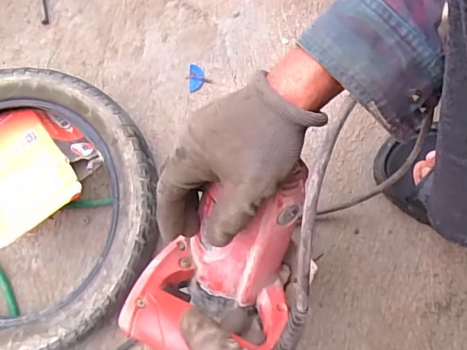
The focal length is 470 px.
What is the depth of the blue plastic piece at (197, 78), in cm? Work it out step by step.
Edge pixels: (193, 63), (193, 93)
Actual span: about 4.0 cm
Apparent span = 93 - 63 = 30 px
Distance from the camera = focal length * actual span / apparent span = 470 * 4.0 / 30 = 62.7 cm
